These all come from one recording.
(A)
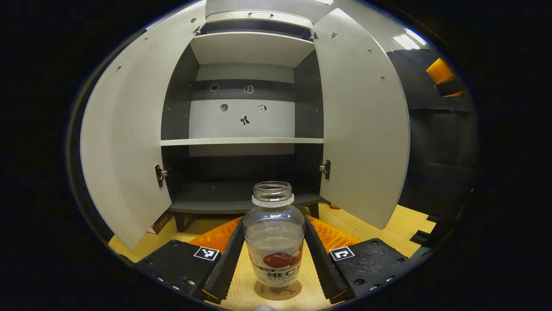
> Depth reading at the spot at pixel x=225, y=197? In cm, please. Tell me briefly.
Around 39.7 cm.
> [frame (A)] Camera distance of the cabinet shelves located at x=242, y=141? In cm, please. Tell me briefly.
31.9 cm from the camera.
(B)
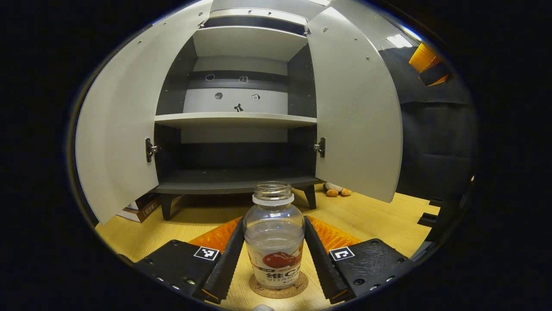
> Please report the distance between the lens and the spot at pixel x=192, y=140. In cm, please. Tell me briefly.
Maybe 49.3 cm.
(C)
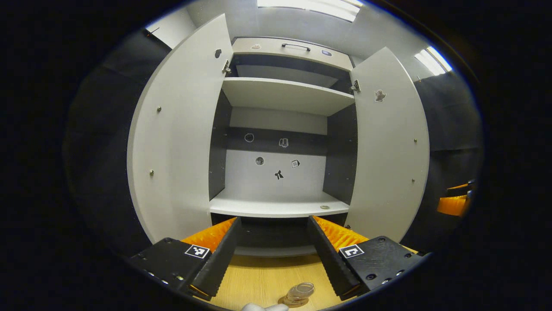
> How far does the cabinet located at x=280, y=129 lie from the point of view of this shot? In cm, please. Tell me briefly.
62.0 cm, roughly.
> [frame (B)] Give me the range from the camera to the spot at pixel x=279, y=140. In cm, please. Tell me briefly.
It's about 62.9 cm away.
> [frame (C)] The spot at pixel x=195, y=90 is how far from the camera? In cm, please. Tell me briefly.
20.9 cm, roughly.
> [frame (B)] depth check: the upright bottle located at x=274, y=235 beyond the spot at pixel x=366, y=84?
no
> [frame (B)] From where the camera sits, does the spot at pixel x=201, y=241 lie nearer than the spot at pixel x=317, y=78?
yes
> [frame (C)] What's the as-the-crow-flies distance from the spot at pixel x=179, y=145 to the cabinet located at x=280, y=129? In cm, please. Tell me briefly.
Around 47.4 cm, point to point.
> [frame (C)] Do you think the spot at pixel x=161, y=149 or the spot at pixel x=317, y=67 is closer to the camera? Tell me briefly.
That's the spot at pixel x=161, y=149.
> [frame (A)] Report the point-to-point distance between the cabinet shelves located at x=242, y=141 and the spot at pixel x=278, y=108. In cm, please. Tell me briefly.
Around 36.3 cm, point to point.
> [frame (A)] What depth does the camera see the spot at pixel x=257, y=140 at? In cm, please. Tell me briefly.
The spot at pixel x=257, y=140 sits about 33.0 cm away.
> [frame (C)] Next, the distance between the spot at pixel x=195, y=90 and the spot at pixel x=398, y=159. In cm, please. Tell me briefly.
Somewhere around 48.6 cm.
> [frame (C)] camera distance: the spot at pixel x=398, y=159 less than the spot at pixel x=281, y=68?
yes
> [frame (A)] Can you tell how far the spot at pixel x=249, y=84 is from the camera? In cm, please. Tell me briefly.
Estimated at 53.5 cm.
